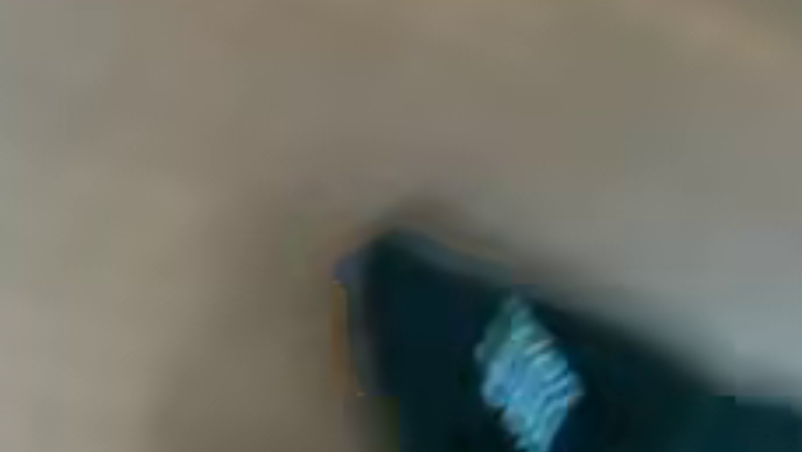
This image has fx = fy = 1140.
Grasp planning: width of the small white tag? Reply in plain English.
Close to 2.7 cm.

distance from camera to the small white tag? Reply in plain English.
Estimated at 30.6 cm.

